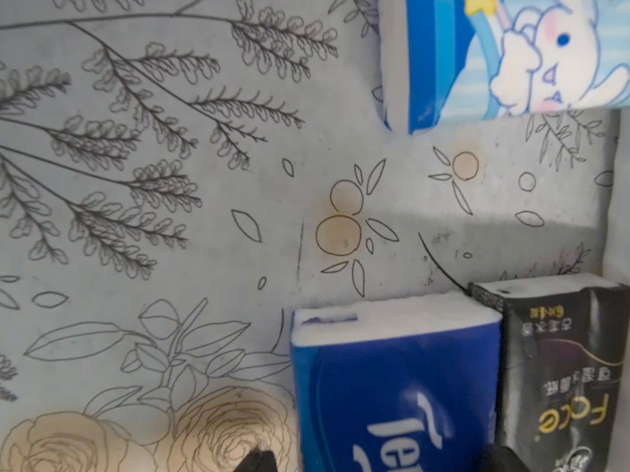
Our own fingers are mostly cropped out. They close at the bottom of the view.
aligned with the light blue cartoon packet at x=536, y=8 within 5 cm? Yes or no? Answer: No.
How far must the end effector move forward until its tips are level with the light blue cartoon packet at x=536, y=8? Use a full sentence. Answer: The light blue cartoon packet at x=536, y=8 lies ahead of the gripper tips, along the gripper axis, by 29 mm.
